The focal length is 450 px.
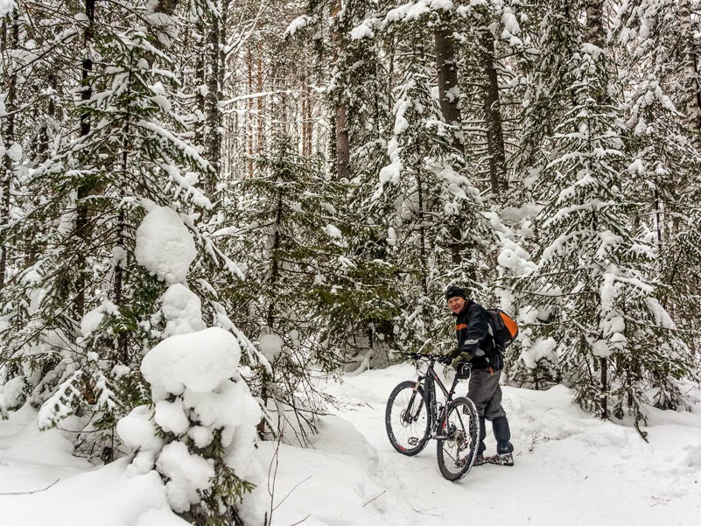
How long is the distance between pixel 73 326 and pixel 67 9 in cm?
378

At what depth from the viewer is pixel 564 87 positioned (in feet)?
31.1

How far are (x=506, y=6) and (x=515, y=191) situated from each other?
437 centimetres

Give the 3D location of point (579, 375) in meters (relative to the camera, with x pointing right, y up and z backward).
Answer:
(4.19, -2.06, -8.13)

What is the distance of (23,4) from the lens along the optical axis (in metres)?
4.08

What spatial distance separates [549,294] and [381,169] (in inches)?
189

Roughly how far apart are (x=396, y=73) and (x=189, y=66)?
8.03 metres

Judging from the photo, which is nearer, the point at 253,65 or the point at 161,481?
the point at 161,481

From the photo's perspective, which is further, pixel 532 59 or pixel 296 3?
pixel 296 3

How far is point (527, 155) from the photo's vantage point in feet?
37.0

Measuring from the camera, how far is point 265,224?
593cm

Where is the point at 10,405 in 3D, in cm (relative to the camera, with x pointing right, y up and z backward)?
(-353, -148, -468)

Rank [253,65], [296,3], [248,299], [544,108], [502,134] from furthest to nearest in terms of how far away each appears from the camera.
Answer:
[253,65]
[296,3]
[502,134]
[544,108]
[248,299]

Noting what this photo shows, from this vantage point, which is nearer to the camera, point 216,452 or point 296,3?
point 216,452

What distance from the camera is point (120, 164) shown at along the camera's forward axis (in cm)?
422

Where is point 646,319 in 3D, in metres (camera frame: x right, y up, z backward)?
(4.81, -0.92, -7.22)

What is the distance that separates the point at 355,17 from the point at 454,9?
5.27 meters

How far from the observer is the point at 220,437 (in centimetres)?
293

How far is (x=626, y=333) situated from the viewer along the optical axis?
22.7ft

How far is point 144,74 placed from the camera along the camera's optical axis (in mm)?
4374

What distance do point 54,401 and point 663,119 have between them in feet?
41.6

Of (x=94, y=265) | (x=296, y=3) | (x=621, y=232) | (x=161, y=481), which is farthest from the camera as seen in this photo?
(x=296, y=3)

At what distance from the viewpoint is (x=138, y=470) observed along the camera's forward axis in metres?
2.79
